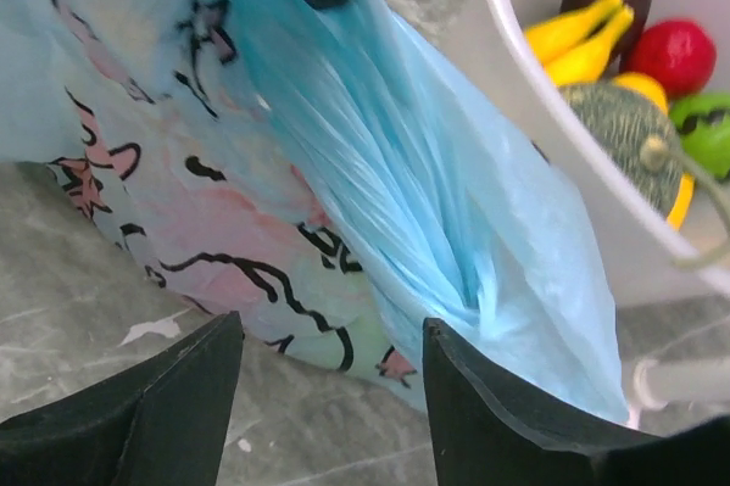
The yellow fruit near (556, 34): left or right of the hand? Right.
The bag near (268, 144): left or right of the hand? Left.
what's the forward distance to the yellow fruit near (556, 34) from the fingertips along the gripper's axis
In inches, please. About 13.2 in.
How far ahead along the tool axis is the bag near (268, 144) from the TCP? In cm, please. About 5.4 cm.
